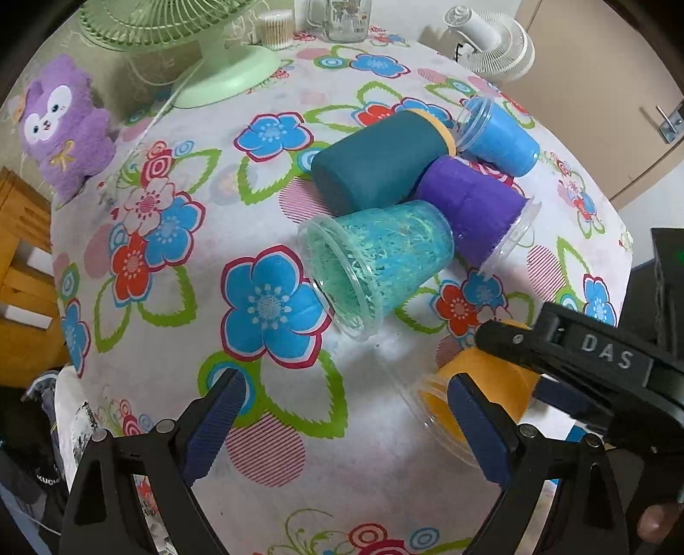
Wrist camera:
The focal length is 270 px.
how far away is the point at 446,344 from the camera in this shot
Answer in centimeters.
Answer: 18.0 cm from the camera.
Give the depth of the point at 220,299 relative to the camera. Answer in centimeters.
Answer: About 18.5 cm.
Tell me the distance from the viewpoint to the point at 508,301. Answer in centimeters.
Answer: Its depth is about 19.3 cm.
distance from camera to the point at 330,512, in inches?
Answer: It's roughly 5.4 in from the lens.
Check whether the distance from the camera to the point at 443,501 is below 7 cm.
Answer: nope
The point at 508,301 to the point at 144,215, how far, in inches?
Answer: That's roughly 13.8 in.
